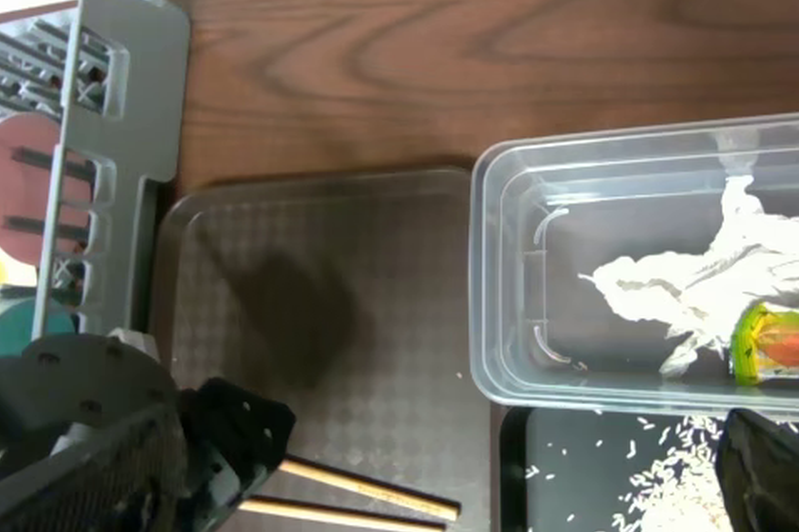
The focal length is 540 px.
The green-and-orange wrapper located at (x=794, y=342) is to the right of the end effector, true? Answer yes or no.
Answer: yes
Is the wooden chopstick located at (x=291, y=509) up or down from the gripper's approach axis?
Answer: down
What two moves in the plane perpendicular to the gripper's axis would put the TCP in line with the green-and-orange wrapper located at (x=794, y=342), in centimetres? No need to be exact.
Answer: 19 centimetres to the right, 9 centimetres down
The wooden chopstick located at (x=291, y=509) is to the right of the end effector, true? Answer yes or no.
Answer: no
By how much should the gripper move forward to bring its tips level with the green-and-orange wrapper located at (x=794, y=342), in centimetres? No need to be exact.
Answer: 17 centimetres
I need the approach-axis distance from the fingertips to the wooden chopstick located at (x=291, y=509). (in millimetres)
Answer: 208 millimetres
